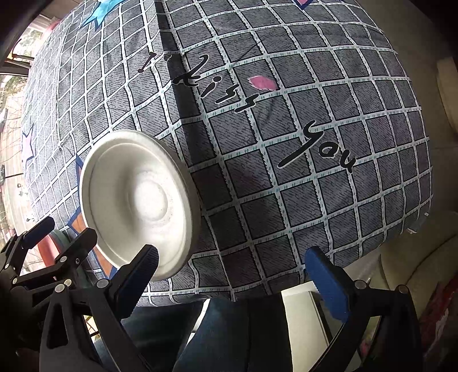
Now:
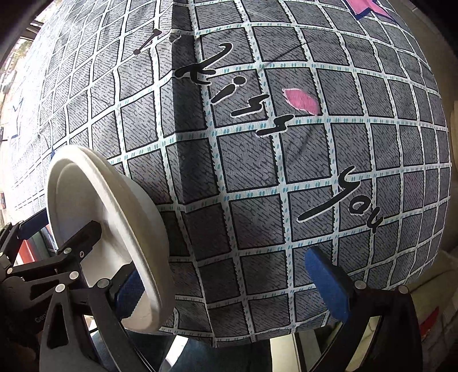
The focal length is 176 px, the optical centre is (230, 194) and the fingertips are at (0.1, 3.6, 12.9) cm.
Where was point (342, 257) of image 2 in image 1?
[326, 196]
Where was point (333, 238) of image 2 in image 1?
[312, 179]
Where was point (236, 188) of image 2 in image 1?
[227, 151]
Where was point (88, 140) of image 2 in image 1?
[111, 140]
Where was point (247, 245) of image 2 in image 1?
[244, 193]
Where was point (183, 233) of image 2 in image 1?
[194, 191]
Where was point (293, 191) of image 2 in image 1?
[269, 145]
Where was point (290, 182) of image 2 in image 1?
[265, 140]
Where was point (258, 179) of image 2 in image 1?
[242, 141]
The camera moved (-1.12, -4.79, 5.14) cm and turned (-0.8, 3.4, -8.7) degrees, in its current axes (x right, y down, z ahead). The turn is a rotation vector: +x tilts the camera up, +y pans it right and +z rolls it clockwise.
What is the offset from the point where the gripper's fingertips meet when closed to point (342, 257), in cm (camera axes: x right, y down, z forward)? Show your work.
Match in image 1: (326, 196)
Lens distortion: too large to triangulate
Depth by eye: about 14.6 cm
Right of the camera: about 11.5 cm
Down from the camera: about 6.5 cm
From the fingertips = (right, down, depth) - fingertips = (11.5, 6.5, 14.6) - (0.1, 3.6, 12.9) = (11.4, 2.9, 1.7) cm
Between the fingers? no
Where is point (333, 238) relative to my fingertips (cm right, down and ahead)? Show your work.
Match in image 1: (312, 179)
Lens distortion: too large to triangulate
Depth by eye: about 14.3 cm
Right of the camera: about 9.8 cm
Down from the camera: about 4.2 cm
From the fingertips = (right, down, depth) - fingertips = (9.8, 4.2, 14.3) - (0.1, 3.6, 12.9) = (9.7, 0.6, 1.4) cm
Between the fingers? no
